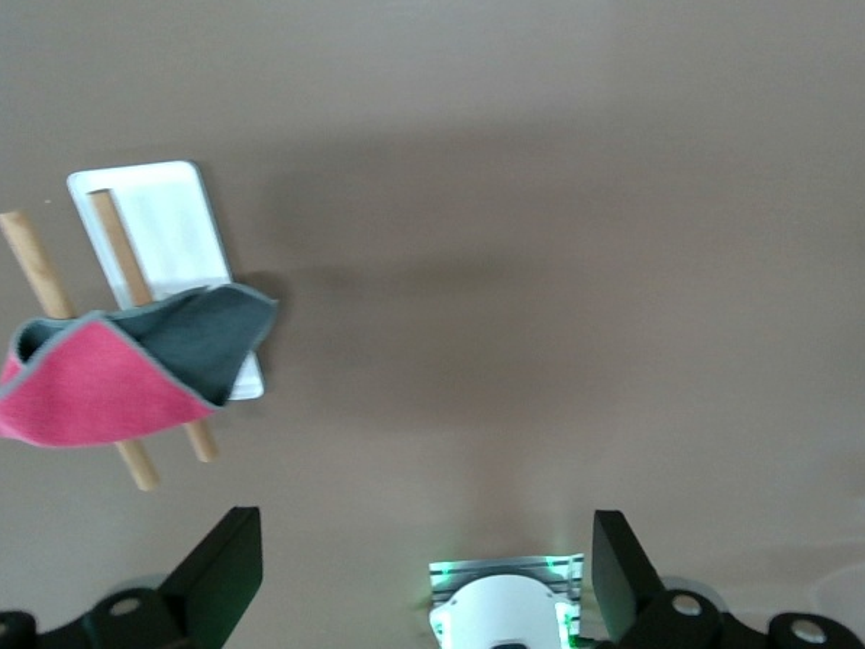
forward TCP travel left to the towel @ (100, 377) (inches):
9
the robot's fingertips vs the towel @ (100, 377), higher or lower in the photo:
lower
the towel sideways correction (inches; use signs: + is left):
10
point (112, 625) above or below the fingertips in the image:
below
